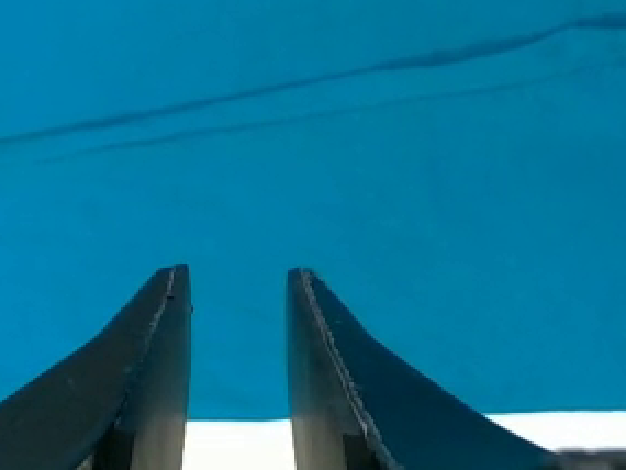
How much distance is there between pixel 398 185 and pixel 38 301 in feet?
0.462

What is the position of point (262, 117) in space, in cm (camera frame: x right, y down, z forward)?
(-1.7, -3.8, 27.9)

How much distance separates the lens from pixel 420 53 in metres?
0.266

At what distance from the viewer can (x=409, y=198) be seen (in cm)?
28.0

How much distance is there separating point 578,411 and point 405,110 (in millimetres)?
116

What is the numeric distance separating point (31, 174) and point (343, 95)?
116mm

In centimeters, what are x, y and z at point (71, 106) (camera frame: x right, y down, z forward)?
(-8.3, -4.4, 29.1)

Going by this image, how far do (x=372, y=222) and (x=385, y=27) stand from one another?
6.3 cm

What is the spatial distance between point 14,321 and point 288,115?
13.5 centimetres

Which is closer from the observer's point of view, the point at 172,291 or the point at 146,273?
the point at 172,291

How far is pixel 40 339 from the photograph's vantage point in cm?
32.3

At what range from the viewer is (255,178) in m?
0.287

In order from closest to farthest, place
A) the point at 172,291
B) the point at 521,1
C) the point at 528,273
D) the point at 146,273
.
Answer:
the point at 172,291, the point at 521,1, the point at 528,273, the point at 146,273

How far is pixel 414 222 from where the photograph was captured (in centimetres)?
28.2

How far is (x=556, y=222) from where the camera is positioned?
27.4cm

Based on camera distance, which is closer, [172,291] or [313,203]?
[172,291]

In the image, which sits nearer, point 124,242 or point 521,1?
point 521,1

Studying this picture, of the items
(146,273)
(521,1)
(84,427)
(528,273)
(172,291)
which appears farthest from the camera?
(146,273)

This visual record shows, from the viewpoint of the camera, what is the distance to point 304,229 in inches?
11.40

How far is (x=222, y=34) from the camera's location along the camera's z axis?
274mm

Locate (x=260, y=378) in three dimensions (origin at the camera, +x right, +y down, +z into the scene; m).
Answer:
(-0.019, 0.051, 0.312)

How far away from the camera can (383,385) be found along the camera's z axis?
0.306 ft

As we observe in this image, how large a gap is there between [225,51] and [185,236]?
66 mm
